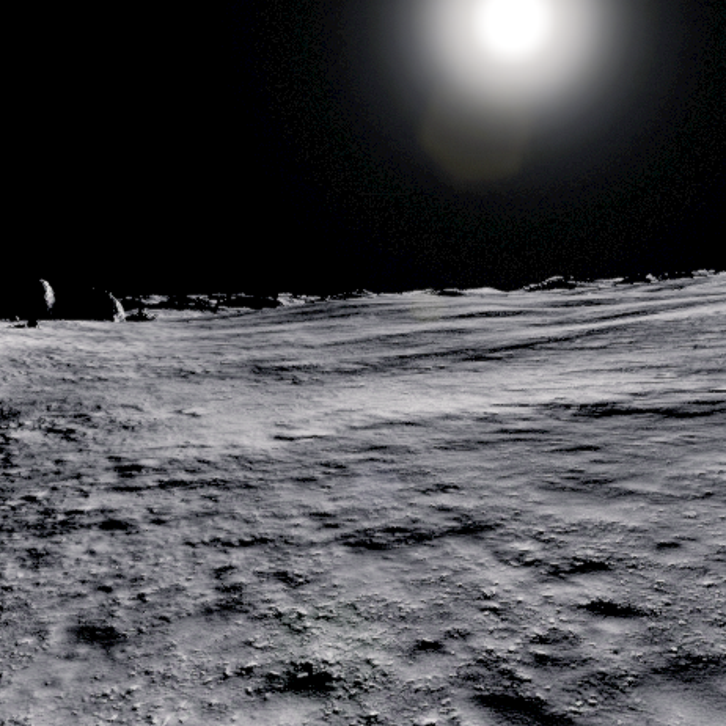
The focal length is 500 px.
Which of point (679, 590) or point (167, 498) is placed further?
point (167, 498)

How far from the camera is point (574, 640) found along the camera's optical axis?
17.9 feet

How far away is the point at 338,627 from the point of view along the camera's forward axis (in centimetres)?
641

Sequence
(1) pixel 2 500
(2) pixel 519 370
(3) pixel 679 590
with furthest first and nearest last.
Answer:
(2) pixel 519 370 → (1) pixel 2 500 → (3) pixel 679 590

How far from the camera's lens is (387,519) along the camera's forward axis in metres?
9.56

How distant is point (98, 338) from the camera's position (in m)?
68.3

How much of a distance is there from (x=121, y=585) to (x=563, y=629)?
22.6 feet

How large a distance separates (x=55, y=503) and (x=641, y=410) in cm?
1661

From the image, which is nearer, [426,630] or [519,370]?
[426,630]

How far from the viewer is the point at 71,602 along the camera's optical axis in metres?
8.11

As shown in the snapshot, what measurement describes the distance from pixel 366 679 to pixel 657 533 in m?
5.17

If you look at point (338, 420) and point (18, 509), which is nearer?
point (18, 509)

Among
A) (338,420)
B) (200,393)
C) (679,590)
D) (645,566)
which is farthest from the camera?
(200,393)

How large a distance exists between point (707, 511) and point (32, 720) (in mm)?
9833

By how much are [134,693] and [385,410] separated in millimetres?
14666

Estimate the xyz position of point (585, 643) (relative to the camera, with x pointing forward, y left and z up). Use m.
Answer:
(5.36, -2.53, -3.19)

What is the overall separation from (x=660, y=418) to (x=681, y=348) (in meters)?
12.1

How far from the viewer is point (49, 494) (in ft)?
46.4

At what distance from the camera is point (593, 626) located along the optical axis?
562 cm

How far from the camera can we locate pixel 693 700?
14.4ft

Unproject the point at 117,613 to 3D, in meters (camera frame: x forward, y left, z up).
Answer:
(7.58, 3.57, -3.71)

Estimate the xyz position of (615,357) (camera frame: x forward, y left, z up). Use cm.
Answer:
(2427, -1274, 22)

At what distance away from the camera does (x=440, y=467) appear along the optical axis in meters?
12.2
